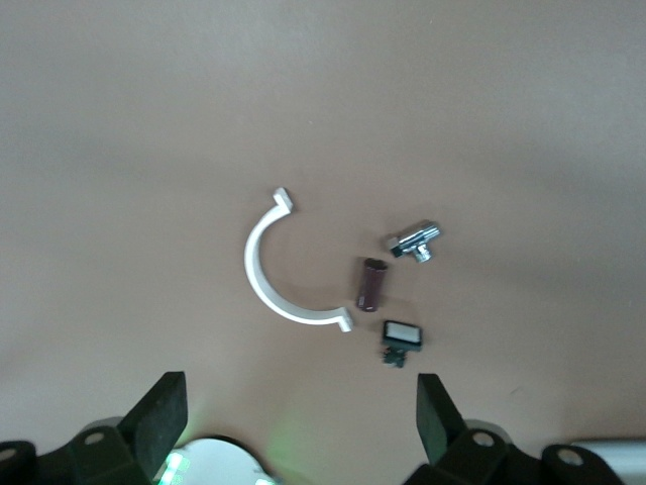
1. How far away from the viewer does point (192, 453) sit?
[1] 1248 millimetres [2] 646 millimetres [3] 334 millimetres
2
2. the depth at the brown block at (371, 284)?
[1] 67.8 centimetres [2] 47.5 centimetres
2
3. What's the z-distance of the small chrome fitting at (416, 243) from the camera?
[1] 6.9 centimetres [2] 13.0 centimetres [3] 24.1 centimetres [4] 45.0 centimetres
4
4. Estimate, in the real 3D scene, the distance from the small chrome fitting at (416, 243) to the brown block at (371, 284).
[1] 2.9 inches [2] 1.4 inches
1
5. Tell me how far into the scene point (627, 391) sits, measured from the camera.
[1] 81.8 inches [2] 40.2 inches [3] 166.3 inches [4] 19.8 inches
4
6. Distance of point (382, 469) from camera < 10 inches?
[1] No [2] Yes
1
